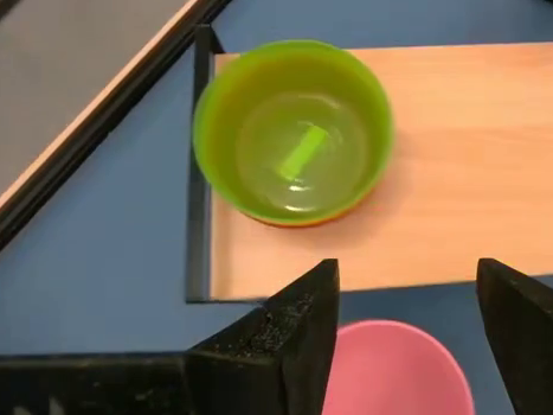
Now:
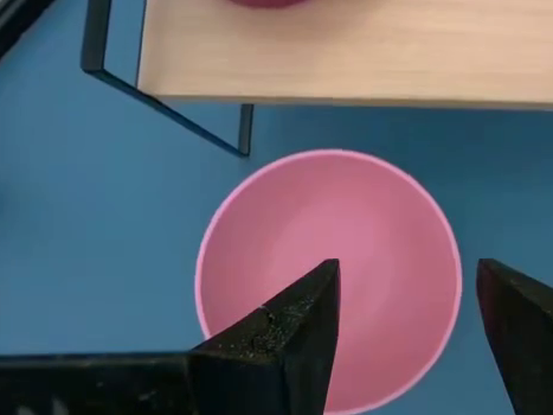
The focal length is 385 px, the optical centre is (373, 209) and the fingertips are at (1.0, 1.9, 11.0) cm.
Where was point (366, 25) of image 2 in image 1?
[382, 231]
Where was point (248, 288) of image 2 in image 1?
out of view
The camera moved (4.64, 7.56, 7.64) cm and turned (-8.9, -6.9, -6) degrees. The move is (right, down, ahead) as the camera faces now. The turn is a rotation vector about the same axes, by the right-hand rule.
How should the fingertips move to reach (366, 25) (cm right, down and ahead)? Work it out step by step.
Same point in image 1: (382, 231)
Lens distortion: small
With the camera's turn undone = (382, 231) rotated by (8.9, 6.9, 6) degrees = (430, 174)
Shift in y = 174 - 25 = 149 px
Pixels from centre = 174 - 209 = -35 px
Depth = (focal length × move down - pixels from centre × move ahead) / shift = (385 × 7.56 - (-35) × 7.64) / 149 = (2910.6 - (-267.4)) / 149 = 3178 / 149 = 21.3 cm
Right of the camera = (x - centre x) × depth / focal length = (366 - 373) × 21.3 / 385 = -0.4 cm
Down from the camera = (y - centre y) × depth / focal length = (25 - 209) × 21.3 / 385 = -10.2 cm
Offset = (right, down, depth) - fingertips = (-0.4, -10.2, 21.3) - (1.0, 1.9, 11.0) = (-1.4, -12.1, 10.3) cm
Between the fingers? no
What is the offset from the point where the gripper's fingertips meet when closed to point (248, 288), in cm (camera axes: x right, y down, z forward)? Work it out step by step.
Same point in image 1: out of view, so can't triangulate
Depth ≈ 26.4 cm
Right of the camera = (x - centre x) × depth / focal length = (248 - 373) × 26.4 / 385 = -8.6 cm
Down from the camera = (y - centre y) × depth / focal length = (288 - 209) × 26.4 / 385 = 5.4 cm
Offset = (right, down, depth) - fingertips = (-8.6, 5.4, 26.4) - (1.0, 1.9, 11.0) = (-9.6, 3.5, 15.4) cm
Between the fingers? no
